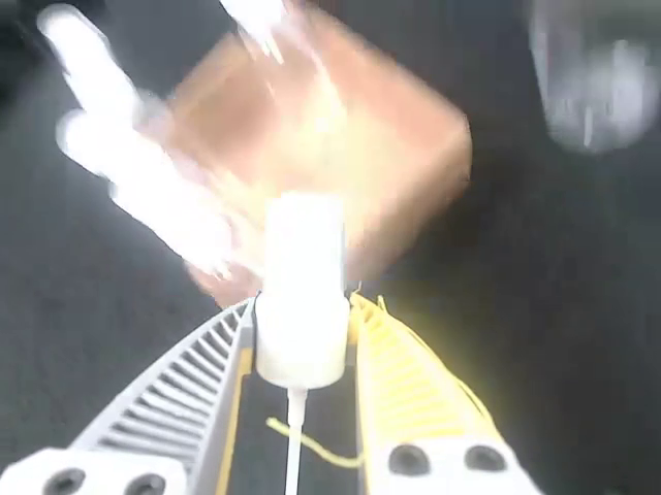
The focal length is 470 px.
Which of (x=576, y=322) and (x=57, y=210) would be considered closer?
(x=576, y=322)

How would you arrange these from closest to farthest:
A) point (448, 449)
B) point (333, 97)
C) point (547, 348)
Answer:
point (448, 449) → point (547, 348) → point (333, 97)

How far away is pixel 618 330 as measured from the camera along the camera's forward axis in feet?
0.806

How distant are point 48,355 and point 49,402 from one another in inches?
1.37

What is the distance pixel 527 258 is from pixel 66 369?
12.49 inches

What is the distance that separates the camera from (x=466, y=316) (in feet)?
0.886

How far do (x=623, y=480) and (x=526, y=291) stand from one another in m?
0.100

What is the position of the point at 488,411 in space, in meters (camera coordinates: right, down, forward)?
(0.090, 0.090, 0.250)

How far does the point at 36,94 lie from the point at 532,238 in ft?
1.546

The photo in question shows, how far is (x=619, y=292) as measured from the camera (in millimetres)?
251

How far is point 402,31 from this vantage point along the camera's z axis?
1.188 ft

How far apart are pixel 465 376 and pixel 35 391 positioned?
0.296 meters

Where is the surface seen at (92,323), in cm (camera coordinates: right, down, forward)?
(-16.5, 5.9, 34.4)

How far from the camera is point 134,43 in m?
0.456

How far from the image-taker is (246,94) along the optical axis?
344 millimetres

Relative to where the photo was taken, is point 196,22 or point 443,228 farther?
point 196,22

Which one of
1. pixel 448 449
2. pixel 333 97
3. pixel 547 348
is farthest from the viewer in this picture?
pixel 333 97

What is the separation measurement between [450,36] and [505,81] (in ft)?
0.194

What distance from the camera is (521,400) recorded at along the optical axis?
0.812ft

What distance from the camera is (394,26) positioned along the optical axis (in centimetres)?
36.6

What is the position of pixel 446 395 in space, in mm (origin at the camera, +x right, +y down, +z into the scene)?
(25, 30, 93)

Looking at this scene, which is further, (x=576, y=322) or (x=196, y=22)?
(x=196, y=22)

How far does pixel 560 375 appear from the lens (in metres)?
0.246
